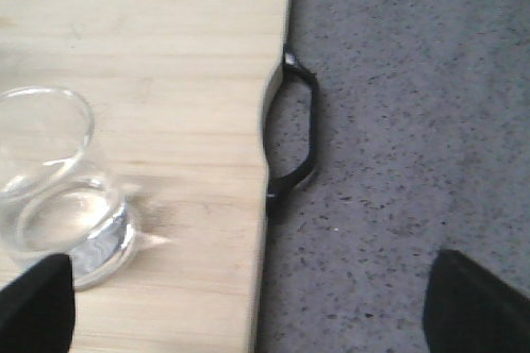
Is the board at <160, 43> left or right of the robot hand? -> left
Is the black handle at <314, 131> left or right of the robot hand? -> right
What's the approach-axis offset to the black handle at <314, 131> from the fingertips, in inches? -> 5.5
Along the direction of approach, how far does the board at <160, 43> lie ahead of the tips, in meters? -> 0.203
